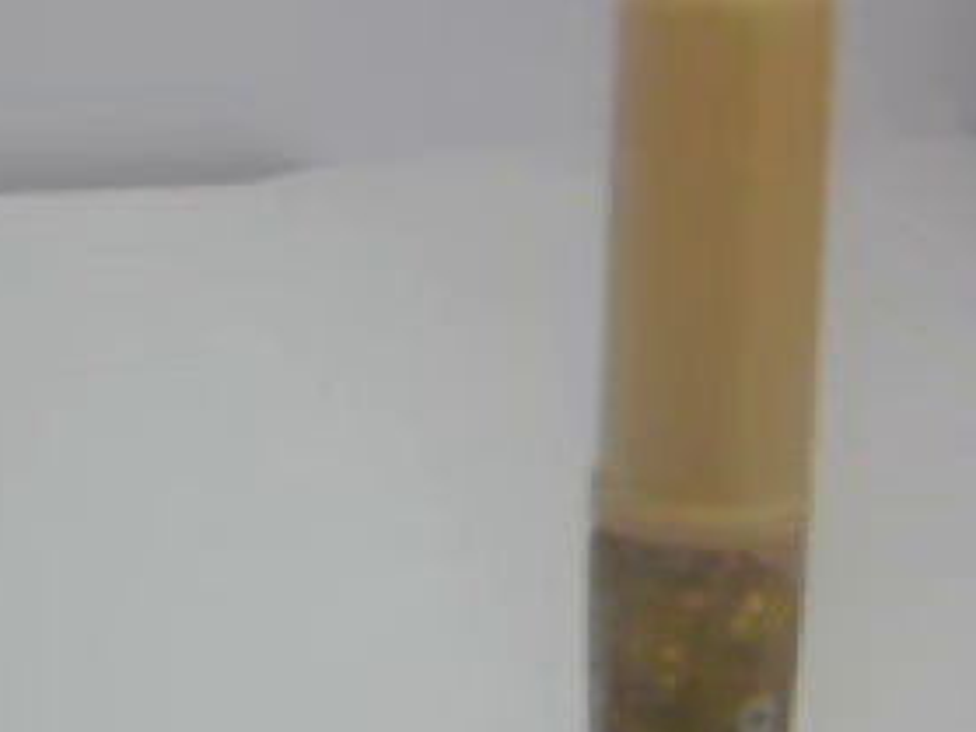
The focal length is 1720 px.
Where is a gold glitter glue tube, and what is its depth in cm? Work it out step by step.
Location: (708, 674)
Edges: (594, 709), (793, 718)
Size in pixels = √((793 - 594)² + (718 - 709)²) = 199 px
Physical size ≈ 1.3 cm
Depth = focal length × physical size / size in pixels = 1720 × 1.3 / 199 = 11.2 cm
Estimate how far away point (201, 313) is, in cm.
67.2
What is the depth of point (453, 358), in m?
0.657
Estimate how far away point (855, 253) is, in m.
0.798
